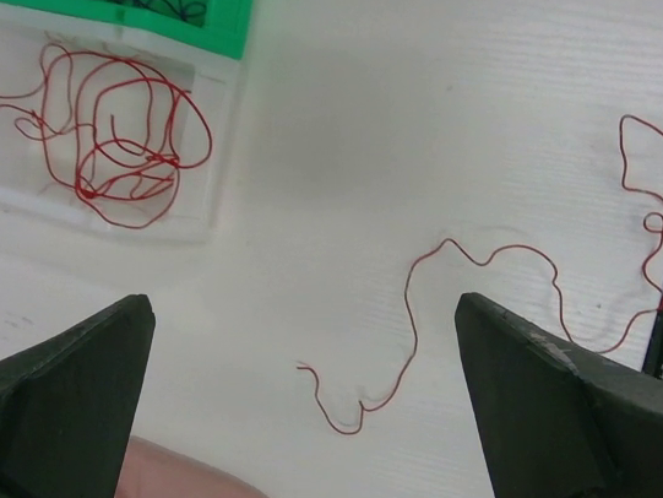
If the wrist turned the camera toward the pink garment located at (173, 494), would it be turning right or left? left
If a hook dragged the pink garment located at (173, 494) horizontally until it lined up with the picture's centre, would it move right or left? right
